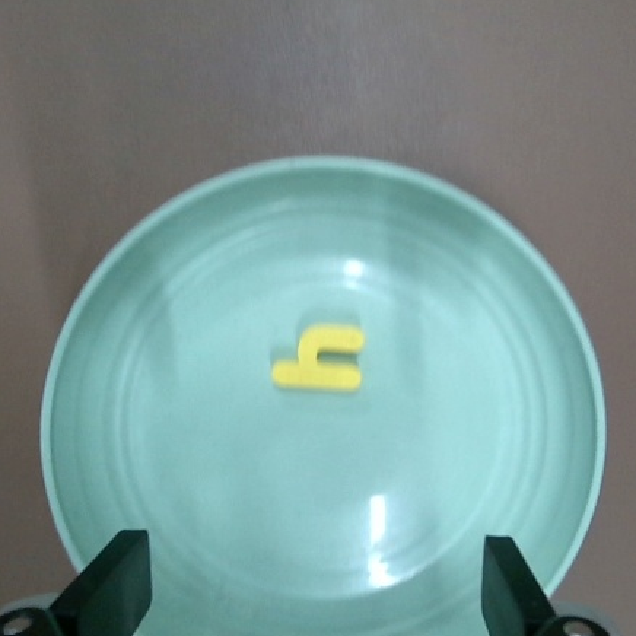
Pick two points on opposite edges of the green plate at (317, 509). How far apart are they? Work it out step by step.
Actual span ≈ 19.7 cm
Edge pixels: (43, 425), (604, 425)
Apparent span = 604 - 43 = 561 px
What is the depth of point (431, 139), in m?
0.214
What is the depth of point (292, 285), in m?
0.213
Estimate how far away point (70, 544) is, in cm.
19.8
